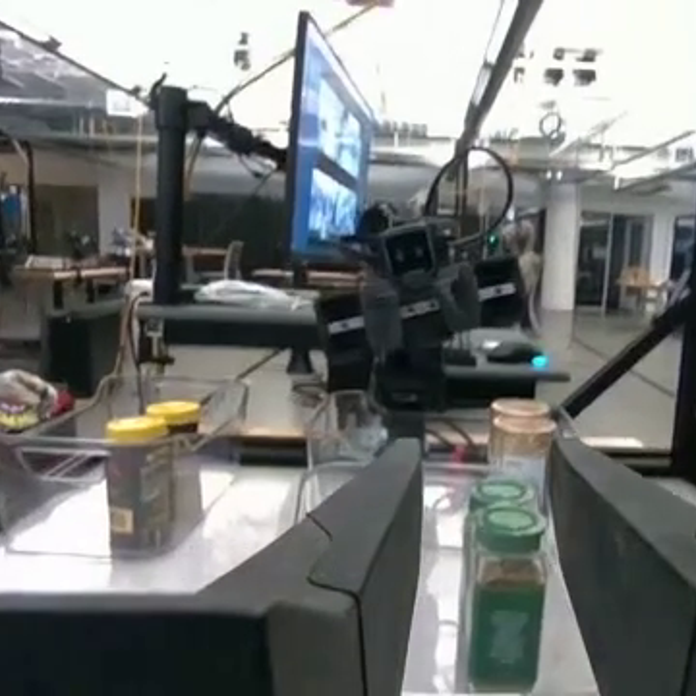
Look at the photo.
> To correct an aim that landed on the tan-lidded jar located at x=530, y=408 when the yellow-lidded spice jar located at x=140, y=453 was the target, which way in the image should it move, right or left?
left
> Does the tan-lidded jar located at x=530, y=408 sit sideways between the yellow-lidded spice jar located at x=140, y=453 and the image's right edge?
yes
